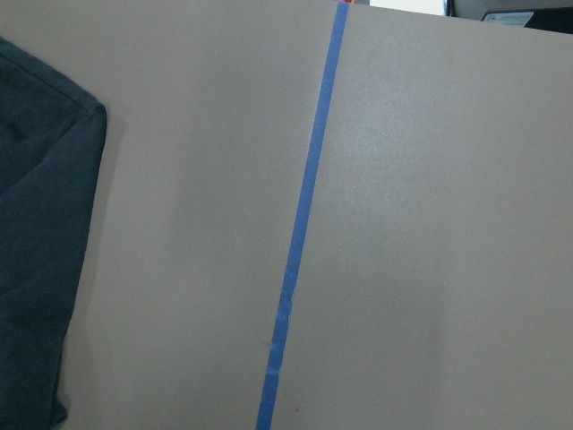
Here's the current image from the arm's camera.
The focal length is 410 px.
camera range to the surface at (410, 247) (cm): 31.8
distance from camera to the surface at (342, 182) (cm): 33.2
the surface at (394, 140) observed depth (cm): 34.2
